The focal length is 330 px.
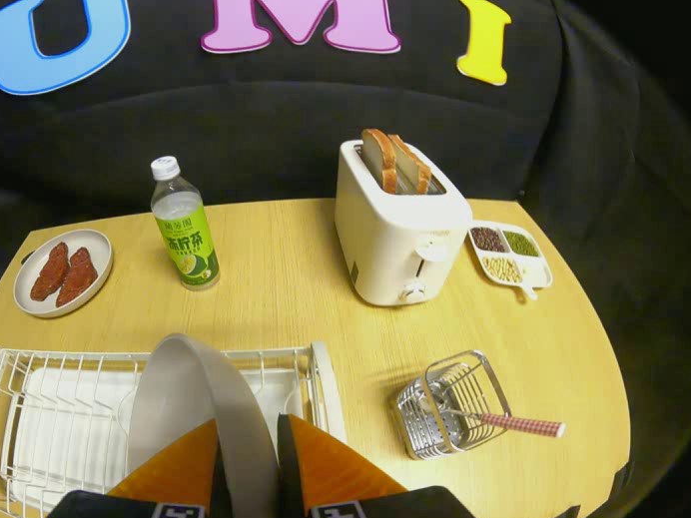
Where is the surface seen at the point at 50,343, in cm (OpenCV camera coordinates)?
(-40.0, 12.9, 29.9)

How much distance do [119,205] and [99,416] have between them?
1.566 feet

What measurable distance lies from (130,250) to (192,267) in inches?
7.21

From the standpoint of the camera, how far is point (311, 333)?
391mm

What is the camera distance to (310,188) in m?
0.651

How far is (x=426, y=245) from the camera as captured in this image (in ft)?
1.134

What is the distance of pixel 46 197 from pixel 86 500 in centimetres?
70.7

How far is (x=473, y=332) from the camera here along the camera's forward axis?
41.7 cm

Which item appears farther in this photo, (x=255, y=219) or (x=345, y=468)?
(x=255, y=219)

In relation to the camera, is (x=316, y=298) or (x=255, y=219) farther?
(x=255, y=219)

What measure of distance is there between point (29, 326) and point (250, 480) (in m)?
0.499

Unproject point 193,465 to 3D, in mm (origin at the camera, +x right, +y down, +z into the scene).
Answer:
(-45, 77, 77)

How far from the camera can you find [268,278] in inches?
17.82

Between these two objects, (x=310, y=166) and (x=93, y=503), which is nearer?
(x=93, y=503)

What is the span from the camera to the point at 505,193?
858 mm

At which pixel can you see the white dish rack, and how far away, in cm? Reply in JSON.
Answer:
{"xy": [52, 417], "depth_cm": 21.6}

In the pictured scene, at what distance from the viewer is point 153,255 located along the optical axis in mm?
456

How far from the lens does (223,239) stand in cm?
50.7
